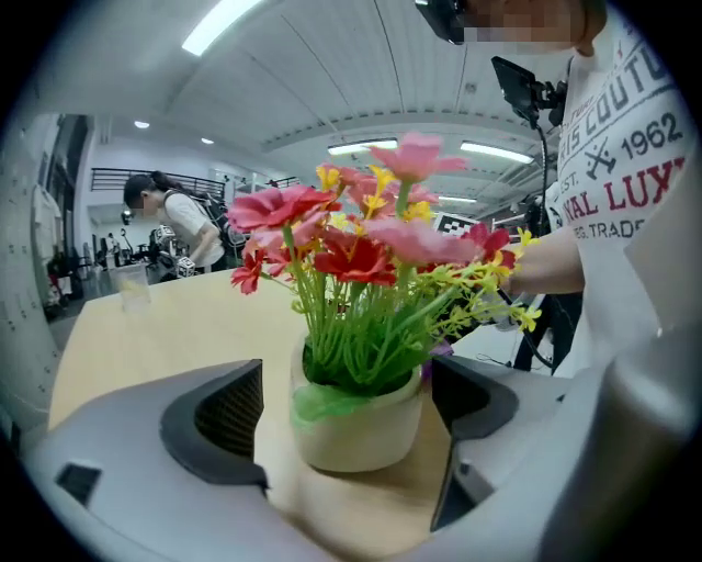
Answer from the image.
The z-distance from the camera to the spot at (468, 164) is 9 ft.
